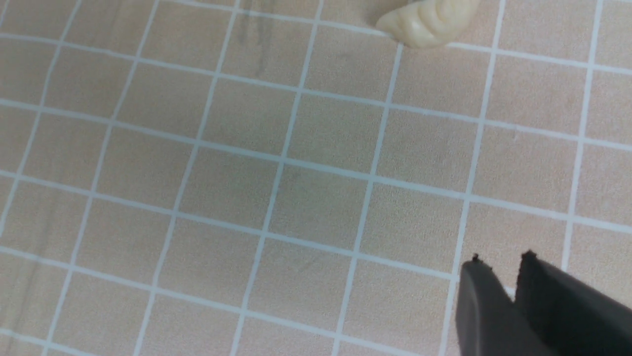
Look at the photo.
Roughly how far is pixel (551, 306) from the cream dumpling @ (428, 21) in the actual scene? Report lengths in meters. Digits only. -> 0.174
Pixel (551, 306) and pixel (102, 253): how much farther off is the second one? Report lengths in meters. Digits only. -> 0.150
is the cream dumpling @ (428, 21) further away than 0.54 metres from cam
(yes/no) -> no
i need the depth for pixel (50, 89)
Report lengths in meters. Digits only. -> 0.263
